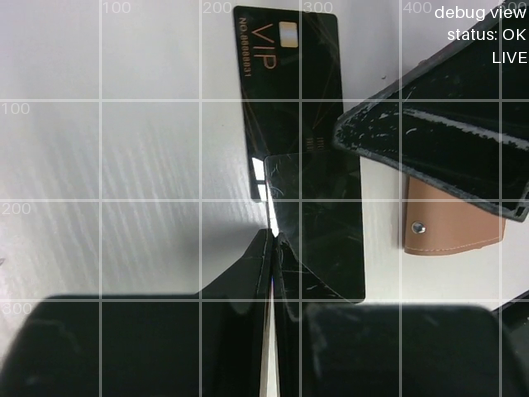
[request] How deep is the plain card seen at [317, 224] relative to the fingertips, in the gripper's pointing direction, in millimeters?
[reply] 14 mm.
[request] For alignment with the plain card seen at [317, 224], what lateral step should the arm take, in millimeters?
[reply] Right: 24 mm.
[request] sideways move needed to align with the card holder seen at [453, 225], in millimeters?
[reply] Right: 101 mm.
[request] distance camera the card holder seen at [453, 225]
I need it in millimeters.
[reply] 177 mm.
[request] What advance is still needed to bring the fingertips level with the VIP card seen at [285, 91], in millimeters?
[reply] 52 mm.
